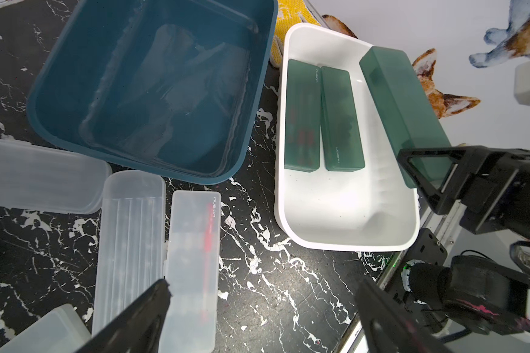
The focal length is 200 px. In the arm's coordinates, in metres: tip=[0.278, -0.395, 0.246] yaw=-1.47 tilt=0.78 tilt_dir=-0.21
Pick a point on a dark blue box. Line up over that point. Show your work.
Dark blue box: pixel (75, 45)
Going straight down, the gripper lands at: (222, 251)
Offset right in the picture ≈ -0.199 m
Offset up in the picture ≈ 0.241 m
Picture right, in the arm's axes = (cos(yaw), sin(yaw)) = (cos(-1.47), sin(-1.47)) = (0.101, -0.995)
Picture up, in the arm's axes = (-sin(yaw), cos(yaw)) = (0.995, 0.101)
Move = offset right × picture right + offset up × picture up = -0.199 × (0.101, -0.995) + 0.241 × (0.995, 0.101) = (0.220, 0.222) m
Target = tip + move = (0.278, -0.395) + (0.220, 0.222) = (0.498, -0.173) m
Length of the move = √(0.220² + 0.222²) = 0.313 m
Already lined up (within 0.02 m)? 0.313 ≥ 0.02, so no
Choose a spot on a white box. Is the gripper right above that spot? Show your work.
White box: pixel (342, 218)
Going straight down, the gripper lands at: (222, 251)
Offset right in the picture ≈ 0.212 m
Offset up in the picture ≈ 0.048 m
Picture right, in the arm's axes = (cos(yaw), sin(yaw)) = (cos(-1.47), sin(-1.47)) = (0.101, -0.995)
Picture up, in the arm's axes = (-sin(yaw), cos(yaw)) = (0.995, 0.101)
Move = offset right × picture right + offset up × picture up = 0.212 × (0.101, -0.995) + 0.048 × (0.995, 0.101) = (0.069, -0.206) m
Target = tip + move = (0.278, -0.395) + (0.069, -0.206) = (0.347, -0.601) m
Length of the move = √(0.069² + (-0.206)²) = 0.217 m
Lined up (within 0.02 m)? 0.217 ≥ 0.02, so no
